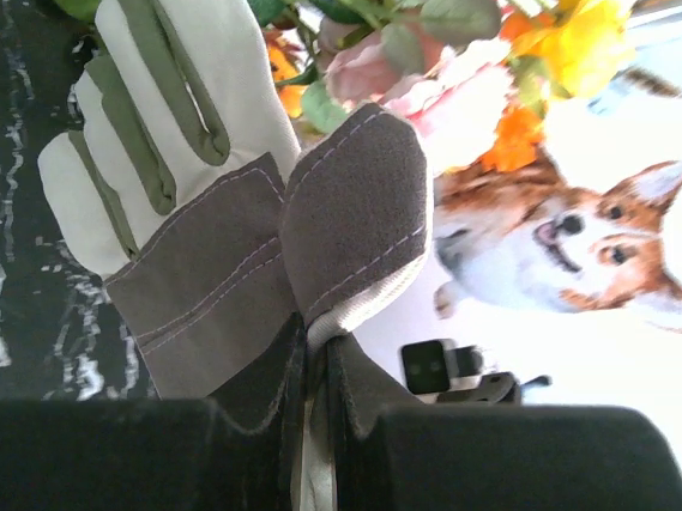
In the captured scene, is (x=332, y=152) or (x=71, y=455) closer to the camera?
(x=71, y=455)

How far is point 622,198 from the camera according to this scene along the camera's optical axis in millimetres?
595

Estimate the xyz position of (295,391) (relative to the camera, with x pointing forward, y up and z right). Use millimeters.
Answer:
(89, -26, -9)

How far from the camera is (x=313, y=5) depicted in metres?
0.251

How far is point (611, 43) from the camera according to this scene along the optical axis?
0.860 ft

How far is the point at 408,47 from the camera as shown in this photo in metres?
0.219

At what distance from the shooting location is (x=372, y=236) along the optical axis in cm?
12.1

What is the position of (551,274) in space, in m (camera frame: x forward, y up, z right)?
(0.611, -0.025, 0.269)

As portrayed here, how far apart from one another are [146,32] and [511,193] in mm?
556

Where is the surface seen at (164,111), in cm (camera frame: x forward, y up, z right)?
(17.4, 5.4, -6.6)

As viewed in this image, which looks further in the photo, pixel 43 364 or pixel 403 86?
pixel 43 364

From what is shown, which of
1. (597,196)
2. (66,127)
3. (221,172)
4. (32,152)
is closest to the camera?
(221,172)

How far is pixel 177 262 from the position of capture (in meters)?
0.187

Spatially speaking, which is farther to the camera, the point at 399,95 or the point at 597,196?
the point at 597,196

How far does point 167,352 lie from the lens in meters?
0.193

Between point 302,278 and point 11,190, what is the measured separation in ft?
1.172

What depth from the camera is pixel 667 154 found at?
586 millimetres

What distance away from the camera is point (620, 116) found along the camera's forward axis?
0.608 meters

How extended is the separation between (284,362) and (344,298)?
1.12 inches

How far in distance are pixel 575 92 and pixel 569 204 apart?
0.384 metres

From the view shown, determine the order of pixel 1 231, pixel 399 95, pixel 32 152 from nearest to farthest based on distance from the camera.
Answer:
pixel 399 95, pixel 1 231, pixel 32 152

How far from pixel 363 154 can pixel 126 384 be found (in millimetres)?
433

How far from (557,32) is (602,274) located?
1.389ft
